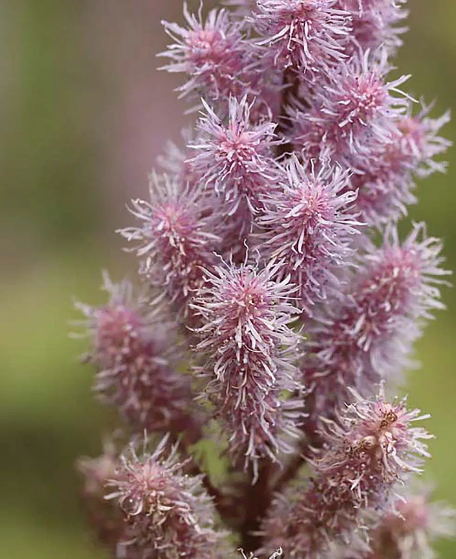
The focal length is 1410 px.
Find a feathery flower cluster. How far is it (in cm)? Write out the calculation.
Location: (372, 322)
Edges: (306, 430), (428, 238)
Size in the image = √((428 - 306)² + (430 - 238)²) = 227 px
Real size ≈ 3.7 cm
Depth = focal length × real size / size in the image = 1410 × 3.7 / 227 = 23.0 cm
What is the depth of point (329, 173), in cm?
21.4
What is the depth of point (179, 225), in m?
0.220
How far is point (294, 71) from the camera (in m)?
0.219
